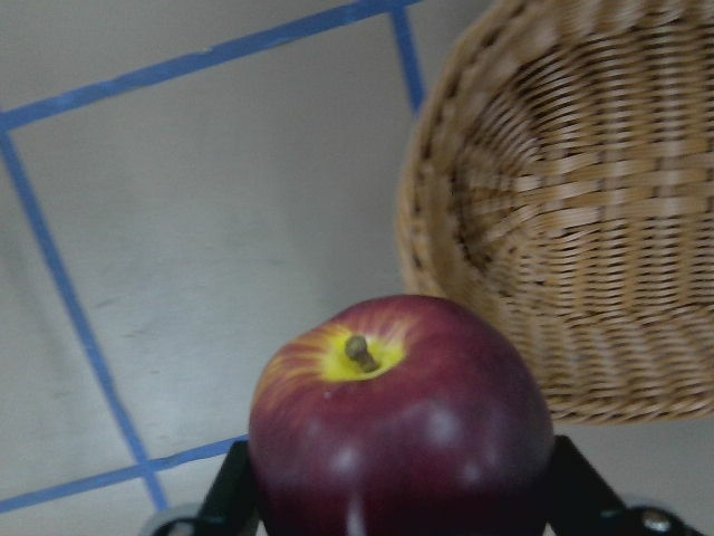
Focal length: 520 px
Question: What is the distance between the spot at (260, 185) and the spot at (44, 431), measured point to point? Answer in cm. Return JSON.
Answer: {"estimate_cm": 22.0}

Question: How far is the spot at (339, 48) from me, looking through this camera? Answer in cm. Return JSON.
Answer: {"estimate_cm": 28.1}

Question: When you look at this photo, can you tell me which of the two, the spot at (44, 431) or the spot at (359, 333), is positioned farther away from the camera that took it? Return JSON.
Answer: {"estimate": "spot at (44, 431)"}

